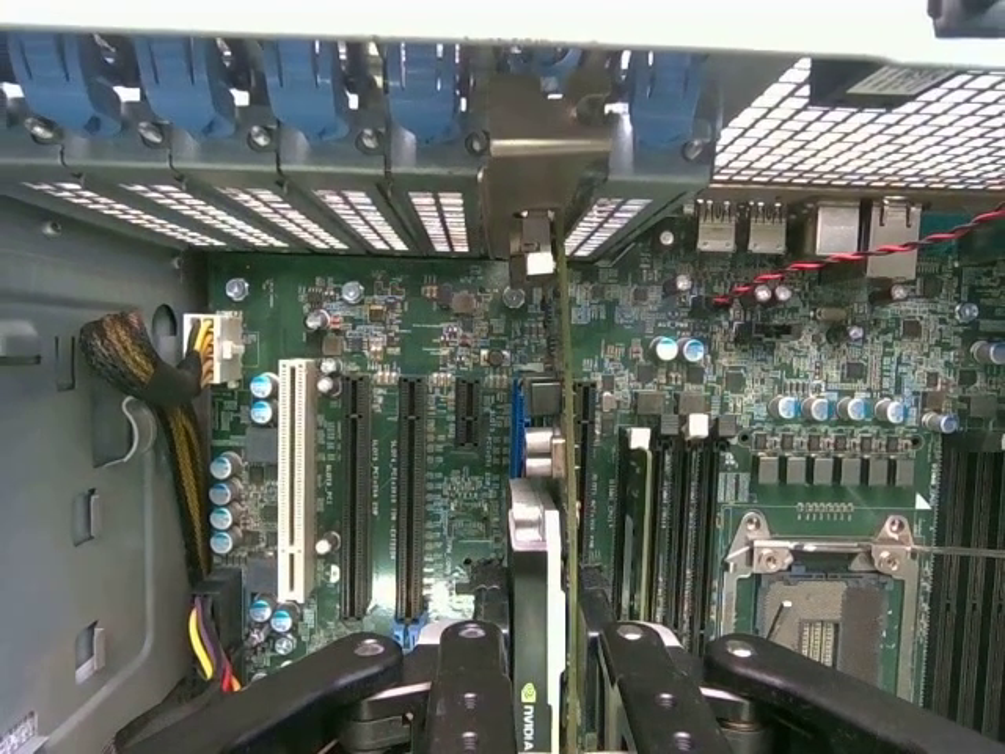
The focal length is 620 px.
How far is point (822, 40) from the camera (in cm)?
7.6
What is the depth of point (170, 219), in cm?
16.4
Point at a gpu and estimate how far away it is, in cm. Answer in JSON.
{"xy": [537, 597], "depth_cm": 13.5}
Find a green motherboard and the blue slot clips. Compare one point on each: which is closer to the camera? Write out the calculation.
Green motherboard: pixel (394, 314), depth ≈ 22.6 cm
Blue slot clips: pixel (300, 80), depth ≈ 10.1 cm
Comparison: 10.1 < 22.6
Answer: blue slot clips
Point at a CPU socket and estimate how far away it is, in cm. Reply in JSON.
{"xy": [817, 583], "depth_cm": 23.3}
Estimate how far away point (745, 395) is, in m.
0.230
